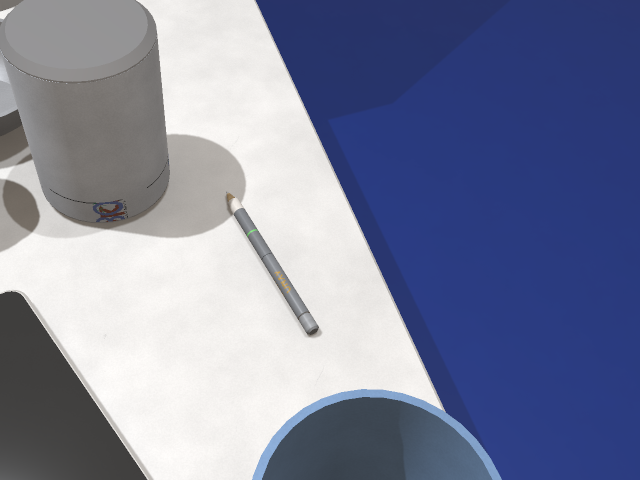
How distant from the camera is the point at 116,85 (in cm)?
34.4

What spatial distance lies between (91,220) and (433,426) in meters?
0.241

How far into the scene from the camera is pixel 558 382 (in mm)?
1114

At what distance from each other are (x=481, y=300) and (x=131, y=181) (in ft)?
2.906

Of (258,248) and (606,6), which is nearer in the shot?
(258,248)

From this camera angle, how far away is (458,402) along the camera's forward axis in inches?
42.40

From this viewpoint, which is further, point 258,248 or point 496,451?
point 496,451

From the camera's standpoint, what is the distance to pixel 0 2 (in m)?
0.521

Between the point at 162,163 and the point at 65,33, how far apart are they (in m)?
0.092

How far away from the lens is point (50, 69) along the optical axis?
13.10 inches

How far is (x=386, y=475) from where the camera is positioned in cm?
28.7

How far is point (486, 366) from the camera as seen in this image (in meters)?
1.119

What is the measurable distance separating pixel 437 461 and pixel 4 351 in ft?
0.711

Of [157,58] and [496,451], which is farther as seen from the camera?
[496,451]

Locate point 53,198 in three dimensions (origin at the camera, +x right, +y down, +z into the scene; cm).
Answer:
(-14.8, -2.3, 40.8)

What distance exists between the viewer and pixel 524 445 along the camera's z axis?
1045 millimetres

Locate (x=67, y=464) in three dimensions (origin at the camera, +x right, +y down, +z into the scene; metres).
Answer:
(-0.112, 0.099, 0.325)
